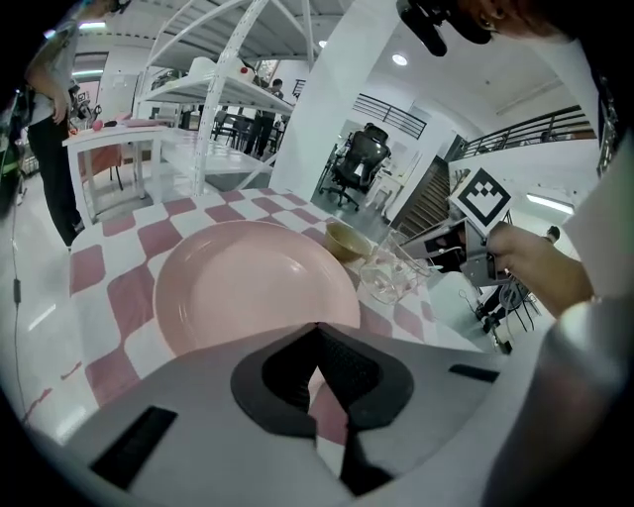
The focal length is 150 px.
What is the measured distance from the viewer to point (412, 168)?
2.295 meters

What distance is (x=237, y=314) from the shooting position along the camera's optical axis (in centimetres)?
15.6

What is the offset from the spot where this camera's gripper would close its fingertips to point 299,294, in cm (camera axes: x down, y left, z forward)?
(1.1, 3.0, 10.6)

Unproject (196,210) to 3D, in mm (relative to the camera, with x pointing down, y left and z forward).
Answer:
(-86, 246, 259)

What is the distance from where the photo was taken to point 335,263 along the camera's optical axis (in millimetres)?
254

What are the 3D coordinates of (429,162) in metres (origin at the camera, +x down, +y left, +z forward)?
(-1.421, -1.833, 1.842)

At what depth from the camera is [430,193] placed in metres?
2.944

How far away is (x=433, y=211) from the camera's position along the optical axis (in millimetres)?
2696

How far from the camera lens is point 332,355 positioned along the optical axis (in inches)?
3.22

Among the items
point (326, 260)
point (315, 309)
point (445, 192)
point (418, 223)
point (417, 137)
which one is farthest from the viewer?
point (417, 137)

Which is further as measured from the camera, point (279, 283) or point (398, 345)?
point (279, 283)

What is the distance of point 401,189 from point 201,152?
115.66 inches

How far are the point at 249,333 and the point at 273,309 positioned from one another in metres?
0.044

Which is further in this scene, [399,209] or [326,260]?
[399,209]

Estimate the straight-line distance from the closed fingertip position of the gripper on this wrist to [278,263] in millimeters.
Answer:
155

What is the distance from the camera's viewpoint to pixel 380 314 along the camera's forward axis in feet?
0.812

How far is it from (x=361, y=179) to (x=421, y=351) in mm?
2121

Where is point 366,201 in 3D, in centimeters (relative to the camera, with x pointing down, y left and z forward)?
(-107.0, -109.3, 301.7)

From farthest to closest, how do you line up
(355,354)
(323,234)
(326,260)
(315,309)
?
1. (323,234)
2. (326,260)
3. (315,309)
4. (355,354)

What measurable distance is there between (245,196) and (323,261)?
0.979 ft

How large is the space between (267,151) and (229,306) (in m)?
4.164

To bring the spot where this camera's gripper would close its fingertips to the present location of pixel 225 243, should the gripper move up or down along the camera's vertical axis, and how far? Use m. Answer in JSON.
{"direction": "up", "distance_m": 0.067}

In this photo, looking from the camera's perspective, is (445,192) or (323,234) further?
(445,192)

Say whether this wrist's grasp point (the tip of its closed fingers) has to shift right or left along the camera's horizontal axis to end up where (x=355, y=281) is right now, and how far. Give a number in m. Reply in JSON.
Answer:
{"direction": "right", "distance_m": 0.073}

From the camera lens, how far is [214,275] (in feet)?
0.581

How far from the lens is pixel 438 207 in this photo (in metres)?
2.784

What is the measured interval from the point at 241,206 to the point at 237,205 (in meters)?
0.010
